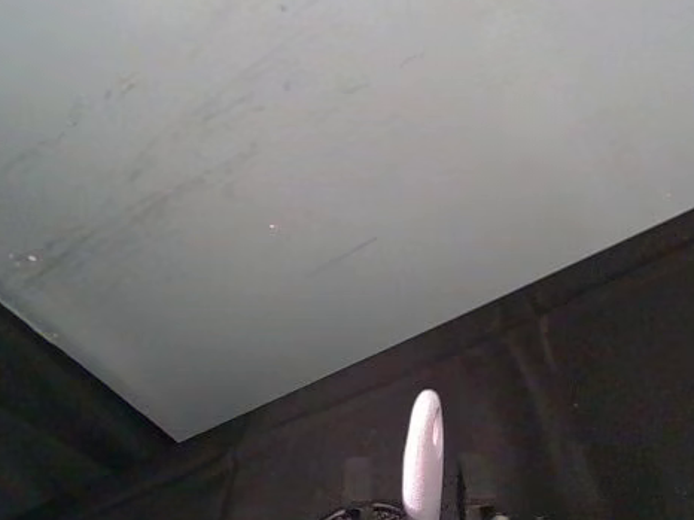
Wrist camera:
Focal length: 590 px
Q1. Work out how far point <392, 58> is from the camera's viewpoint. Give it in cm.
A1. 66.8

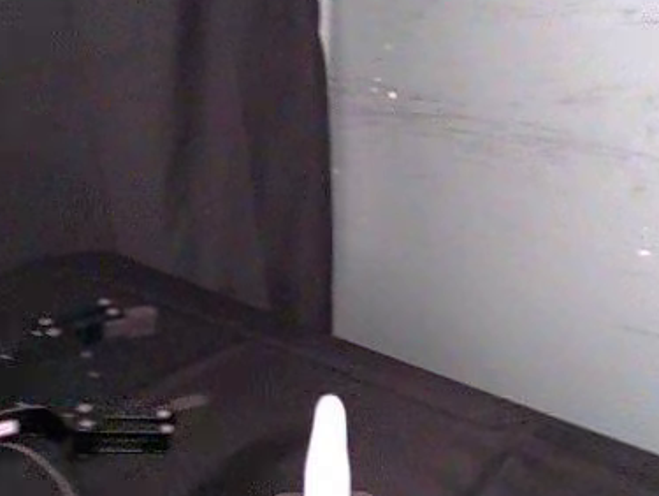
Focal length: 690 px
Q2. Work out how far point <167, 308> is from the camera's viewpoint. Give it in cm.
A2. 72.3

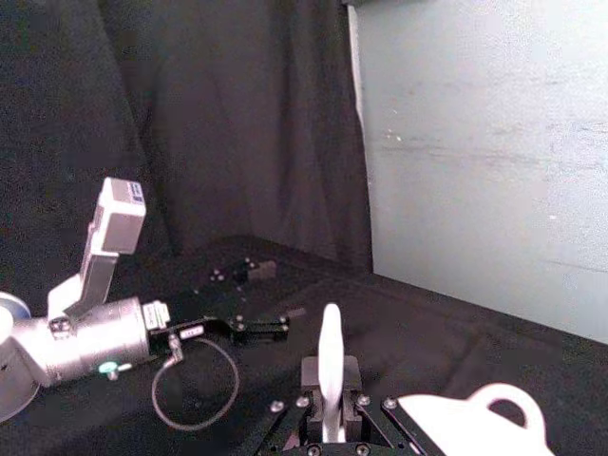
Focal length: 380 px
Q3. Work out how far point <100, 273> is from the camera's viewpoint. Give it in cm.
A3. 27.8

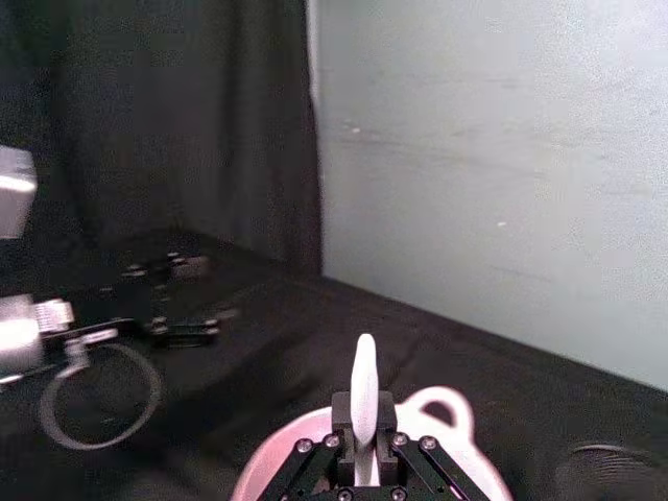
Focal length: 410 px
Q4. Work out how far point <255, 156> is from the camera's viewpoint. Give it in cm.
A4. 89.5

